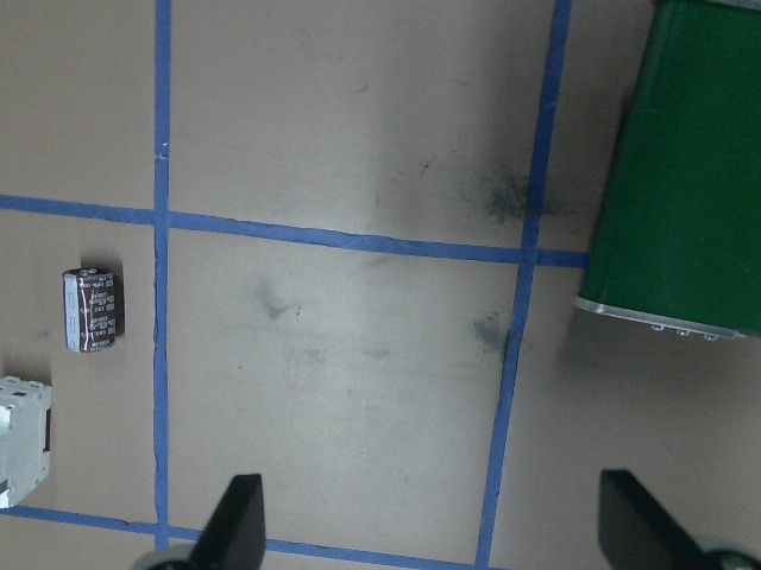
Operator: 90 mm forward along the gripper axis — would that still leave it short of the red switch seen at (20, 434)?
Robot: Yes.
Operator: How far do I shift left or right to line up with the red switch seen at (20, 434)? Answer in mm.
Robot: Relative to the jaws, the side-to-side position of the red switch seen at (20, 434) is 258 mm left.
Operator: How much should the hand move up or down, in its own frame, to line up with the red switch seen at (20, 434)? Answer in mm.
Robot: The TCP, moving up or down in the gripper's frame to center on the red switch seen at (20, 434), needs to go 64 mm down.
